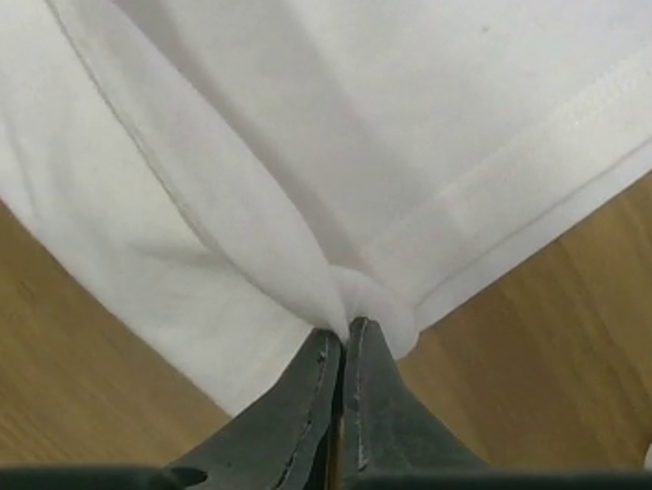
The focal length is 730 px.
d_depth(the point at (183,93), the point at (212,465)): 88mm
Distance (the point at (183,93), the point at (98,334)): 78mm
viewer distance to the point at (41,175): 187mm
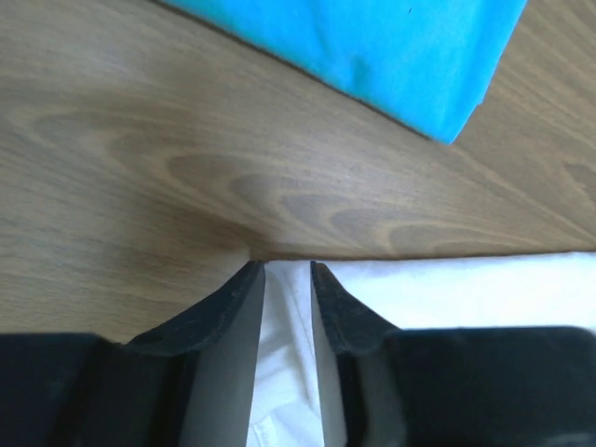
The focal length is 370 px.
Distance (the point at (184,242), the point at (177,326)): 72mm
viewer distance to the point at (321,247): 176mm
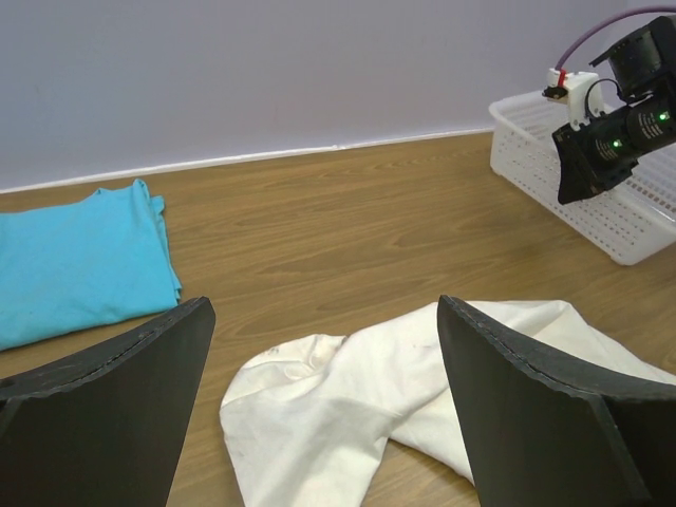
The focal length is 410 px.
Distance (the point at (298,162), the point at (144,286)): 331mm
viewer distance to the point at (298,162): 679mm
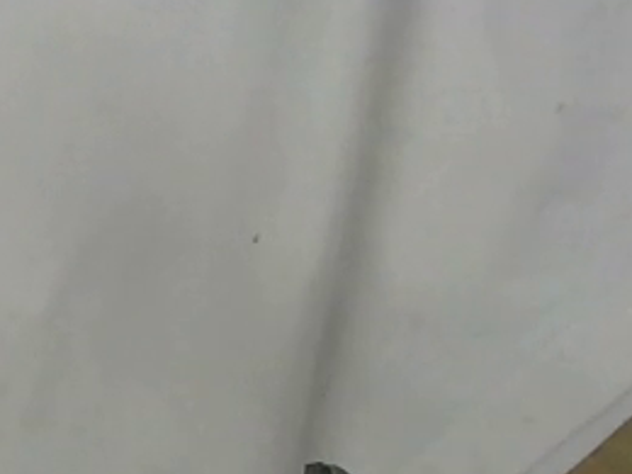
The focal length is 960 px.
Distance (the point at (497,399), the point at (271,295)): 62mm
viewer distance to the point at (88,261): 254mm
